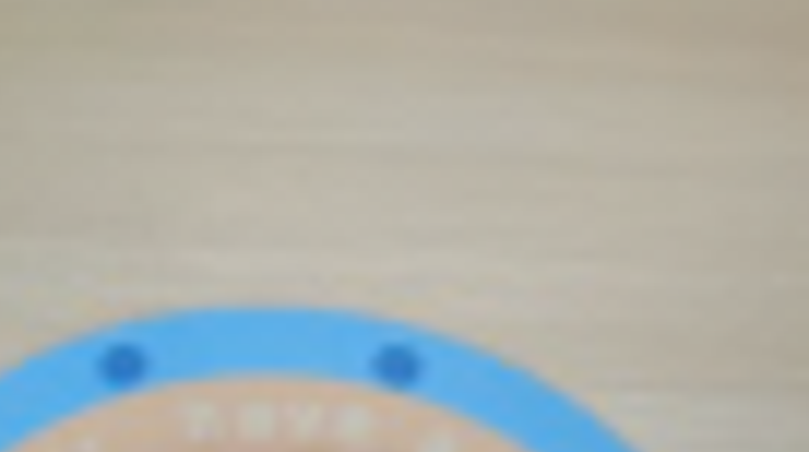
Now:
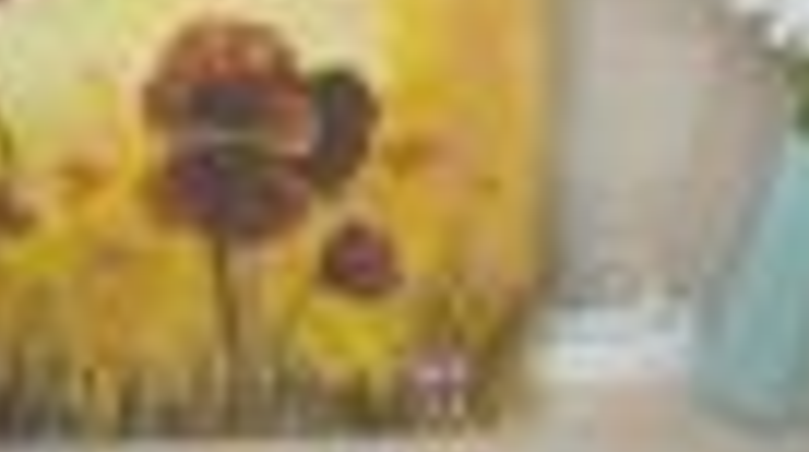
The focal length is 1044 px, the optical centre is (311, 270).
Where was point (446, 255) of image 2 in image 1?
out of view
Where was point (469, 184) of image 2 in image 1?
out of view
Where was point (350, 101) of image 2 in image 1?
out of view
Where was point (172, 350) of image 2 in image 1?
out of view
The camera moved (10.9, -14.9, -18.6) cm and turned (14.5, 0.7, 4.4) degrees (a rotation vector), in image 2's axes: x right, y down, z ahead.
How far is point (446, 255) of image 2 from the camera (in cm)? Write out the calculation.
Same point in image 1: out of view, so can't triangulate
Depth ≈ 55.3 cm
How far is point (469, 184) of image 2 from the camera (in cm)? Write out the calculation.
Same point in image 1: out of view, so can't triangulate
Depth ≈ 53.8 cm
